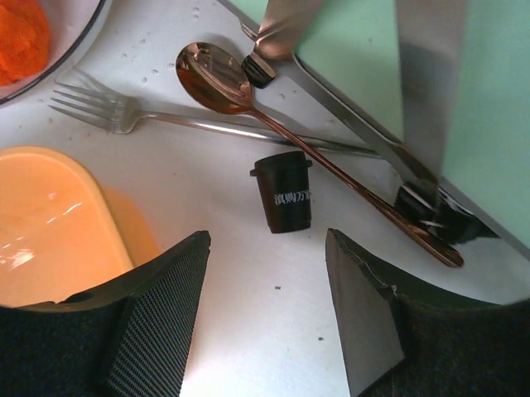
Please identify whether the copper spoon at 210,74 or the black-lidded cup at 282,177 is closer to the gripper's fingertips.
The black-lidded cup
Quick one: left or right to back the gripper off from the fork at 114,112?
Right
What vertical direction in the picture is the black-lidded cup at 282,177 from the fork at 114,112, up or down?
Down
